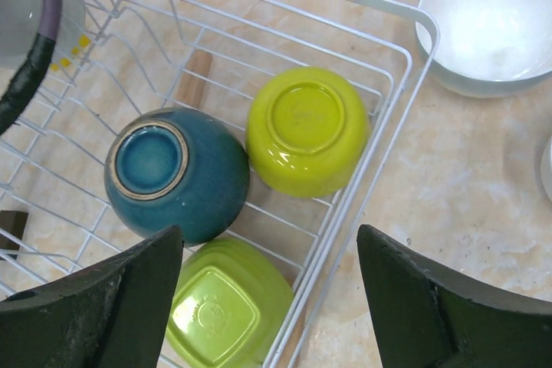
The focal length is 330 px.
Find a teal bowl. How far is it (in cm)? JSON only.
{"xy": [177, 161], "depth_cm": 25.1}
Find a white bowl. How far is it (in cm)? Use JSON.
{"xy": [509, 41], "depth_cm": 28.8}
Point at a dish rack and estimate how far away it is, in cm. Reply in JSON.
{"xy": [35, 174], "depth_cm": 42.8}
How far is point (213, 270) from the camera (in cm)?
24.6
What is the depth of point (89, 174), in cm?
40.2
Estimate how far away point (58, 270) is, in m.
0.38
